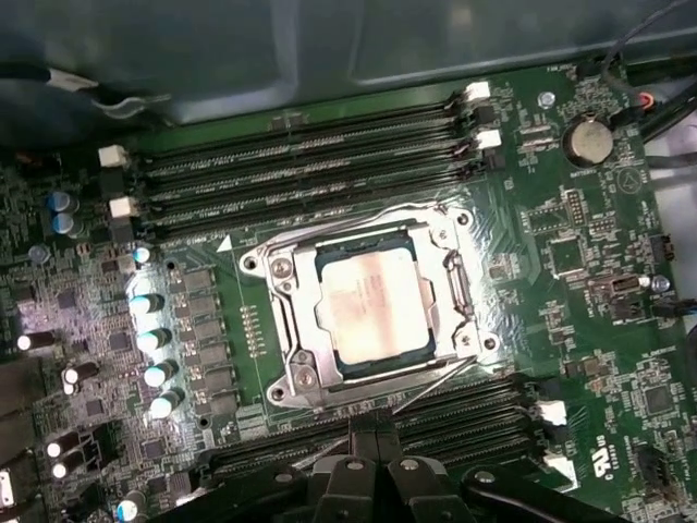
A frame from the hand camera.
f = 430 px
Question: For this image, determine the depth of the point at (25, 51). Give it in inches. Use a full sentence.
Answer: From the lens, the point at (25, 51) is about 4.8 inches away.

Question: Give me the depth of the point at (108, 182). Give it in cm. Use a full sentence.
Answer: The distance from the camera to the point at (108, 182) is 16.3 centimeters.

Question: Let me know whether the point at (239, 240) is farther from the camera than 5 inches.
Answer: Yes

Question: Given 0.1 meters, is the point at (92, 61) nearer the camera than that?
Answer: No

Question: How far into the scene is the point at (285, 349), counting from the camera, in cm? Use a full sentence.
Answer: From the viewpoint of this photo, the point at (285, 349) is 17.9 centimeters away.

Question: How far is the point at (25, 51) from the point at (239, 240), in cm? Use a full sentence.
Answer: The distance separating the point at (25, 51) and the point at (239, 240) is roughly 9.1 centimeters.

